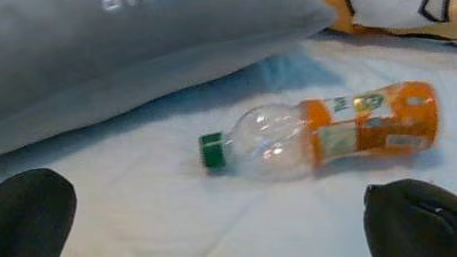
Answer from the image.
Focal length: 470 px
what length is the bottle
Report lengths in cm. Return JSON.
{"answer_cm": 17.9}

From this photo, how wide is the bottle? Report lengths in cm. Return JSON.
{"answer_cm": 5.0}

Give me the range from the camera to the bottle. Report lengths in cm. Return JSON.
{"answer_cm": 37.4}

